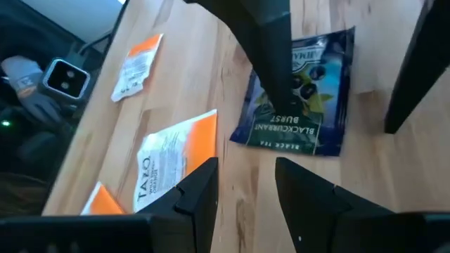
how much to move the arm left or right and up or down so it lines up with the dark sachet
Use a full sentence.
Before approaching the dark sachet, the arm must first move 3.1 centimetres right and 0.9 centimetres up.
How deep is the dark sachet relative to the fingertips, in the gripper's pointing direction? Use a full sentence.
In the gripper's forward direction, the gap from the tips to the dark sachet measures 2.0 centimetres.
